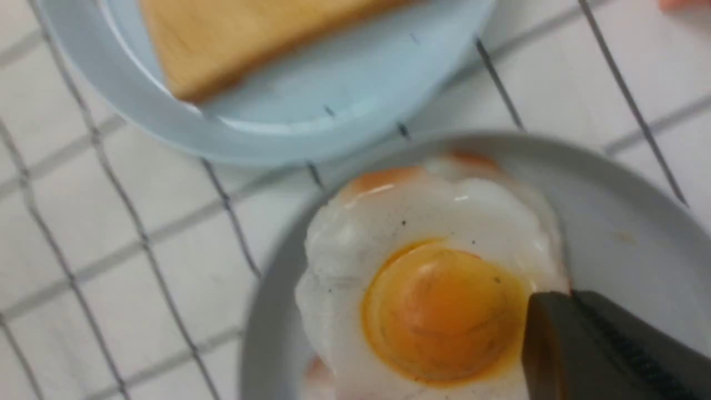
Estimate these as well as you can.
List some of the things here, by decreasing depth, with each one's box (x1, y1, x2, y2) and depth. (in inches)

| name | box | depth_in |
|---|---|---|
| checkered tablecloth | [0, 0, 711, 400] | 8.7 |
| light blue plate | [39, 0, 495, 166] | 8.0 |
| toast slice | [141, 0, 414, 103] | 7.7 |
| gray plate | [241, 132, 711, 400] | 7.4 |

